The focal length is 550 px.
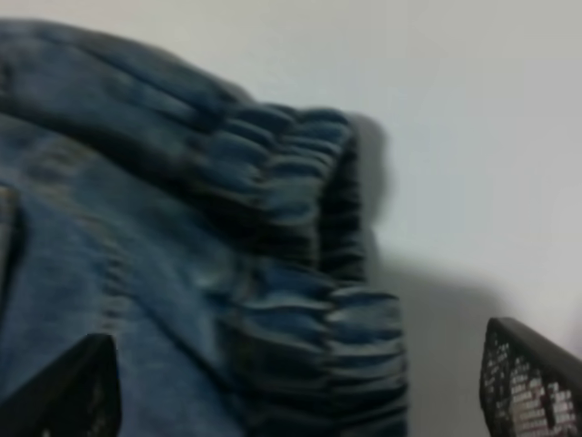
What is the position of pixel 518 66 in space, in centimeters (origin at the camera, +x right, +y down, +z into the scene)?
(6.8, -4.6, 16.7)

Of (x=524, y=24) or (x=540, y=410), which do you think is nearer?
(x=540, y=410)

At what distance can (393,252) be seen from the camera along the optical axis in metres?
0.174

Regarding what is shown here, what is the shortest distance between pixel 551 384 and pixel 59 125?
163mm

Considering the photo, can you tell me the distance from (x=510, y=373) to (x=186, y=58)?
145mm

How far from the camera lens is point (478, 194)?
0.169 m

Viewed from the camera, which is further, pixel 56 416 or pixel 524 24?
pixel 524 24

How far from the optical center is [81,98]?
0.615ft

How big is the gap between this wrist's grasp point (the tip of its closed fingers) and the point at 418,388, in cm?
6.8

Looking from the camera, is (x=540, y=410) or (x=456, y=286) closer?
(x=540, y=410)

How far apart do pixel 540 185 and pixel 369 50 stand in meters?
0.067

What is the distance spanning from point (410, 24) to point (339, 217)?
6.5 cm

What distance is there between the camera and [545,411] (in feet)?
0.319

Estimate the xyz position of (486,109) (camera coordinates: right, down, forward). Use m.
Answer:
(0.059, -0.033, 0.169)

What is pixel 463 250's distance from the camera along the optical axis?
0.555 ft

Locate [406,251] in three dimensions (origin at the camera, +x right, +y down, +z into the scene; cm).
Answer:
(3.6, 1.0, 17.3)

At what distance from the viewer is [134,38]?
0.200 meters

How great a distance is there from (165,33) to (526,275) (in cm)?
14.3

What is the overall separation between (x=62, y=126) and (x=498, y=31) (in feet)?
0.466

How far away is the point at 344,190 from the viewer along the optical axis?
0.578ft

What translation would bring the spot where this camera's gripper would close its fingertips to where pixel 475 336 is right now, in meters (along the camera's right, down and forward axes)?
(0.053, 0.006, 0.049)

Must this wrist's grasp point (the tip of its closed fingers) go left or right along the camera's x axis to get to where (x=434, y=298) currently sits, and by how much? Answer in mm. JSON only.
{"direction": "right", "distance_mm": 41}

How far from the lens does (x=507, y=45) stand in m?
0.168

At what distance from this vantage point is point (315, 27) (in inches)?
7.22

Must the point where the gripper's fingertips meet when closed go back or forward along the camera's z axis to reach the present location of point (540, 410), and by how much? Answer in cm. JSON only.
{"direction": "back", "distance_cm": 2.2}
